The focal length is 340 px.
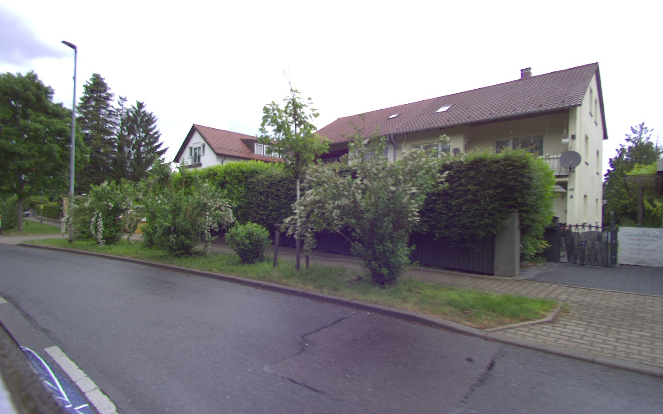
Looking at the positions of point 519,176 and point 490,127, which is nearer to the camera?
point 519,176

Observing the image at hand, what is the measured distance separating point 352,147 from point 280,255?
592 centimetres

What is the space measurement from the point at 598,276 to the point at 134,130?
1866 inches

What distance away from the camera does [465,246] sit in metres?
7.74

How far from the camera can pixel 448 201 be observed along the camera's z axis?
302 inches

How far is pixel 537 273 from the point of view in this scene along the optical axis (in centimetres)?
730

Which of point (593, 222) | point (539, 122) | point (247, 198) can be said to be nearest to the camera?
point (593, 222)

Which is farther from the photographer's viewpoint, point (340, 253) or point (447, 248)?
point (340, 253)

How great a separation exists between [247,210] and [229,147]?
26.7 metres

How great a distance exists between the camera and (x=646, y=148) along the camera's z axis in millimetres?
34945

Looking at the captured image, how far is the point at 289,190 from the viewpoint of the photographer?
11.3 meters

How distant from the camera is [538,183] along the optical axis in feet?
22.2

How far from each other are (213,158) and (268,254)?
1142 inches

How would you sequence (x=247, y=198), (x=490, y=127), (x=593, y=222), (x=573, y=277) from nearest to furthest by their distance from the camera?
(x=573, y=277) < (x=593, y=222) < (x=247, y=198) < (x=490, y=127)

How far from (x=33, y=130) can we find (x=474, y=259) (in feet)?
89.7

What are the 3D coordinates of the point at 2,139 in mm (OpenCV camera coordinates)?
(-22647, -4494, 24121)

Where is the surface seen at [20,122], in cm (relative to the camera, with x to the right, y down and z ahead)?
(-2003, -532, 2257)

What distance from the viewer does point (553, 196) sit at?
7.49 m

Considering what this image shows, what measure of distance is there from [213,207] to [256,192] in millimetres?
2953

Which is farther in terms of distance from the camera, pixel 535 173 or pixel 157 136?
pixel 157 136

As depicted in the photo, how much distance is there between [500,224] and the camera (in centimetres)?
707

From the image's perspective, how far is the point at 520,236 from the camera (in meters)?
6.89

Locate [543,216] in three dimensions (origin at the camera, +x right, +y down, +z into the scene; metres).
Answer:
(4.45, 0.20, 7.06)
